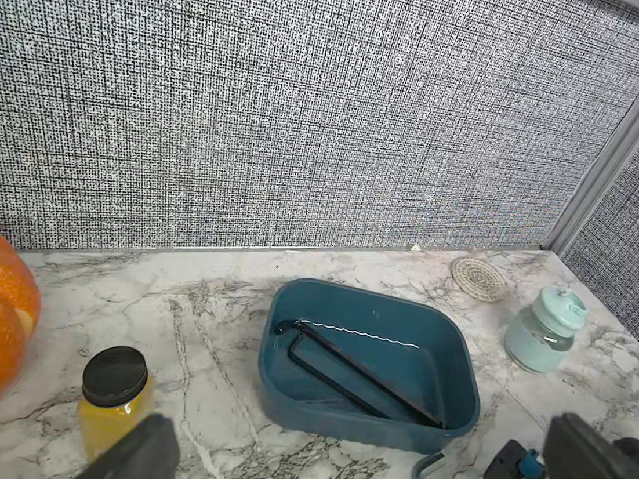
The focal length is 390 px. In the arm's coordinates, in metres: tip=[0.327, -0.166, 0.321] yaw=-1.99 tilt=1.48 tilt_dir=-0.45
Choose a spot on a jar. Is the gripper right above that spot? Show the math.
Jar: pixel (119, 391)
Where the gripper would land: below the image
Gap right in the image ≈ -0.119 m
Gap up in the image ≈ 0.122 m
Image right, in the arm's axes = (cos(yaw), sin(yaw)) = (cos(-1.99), sin(-1.99)) = (-0.407, -0.913)
Image up, in the arm's axes = (-sin(yaw), cos(yaw)) = (0.913, -0.407)
Move = gap right × image right + gap up × image up = -0.119 × (-0.407, -0.913) + 0.122 × (0.913, -0.407) = (0.160, 0.059) m
Target = tip + move = (0.327, -0.166) + (0.160, 0.059) = (0.487, -0.107) m
Length of the move = √(0.160² + 0.059²) = 0.171 m
Lined up (within 0.02 m)? 0.171 ≥ 0.02, so no
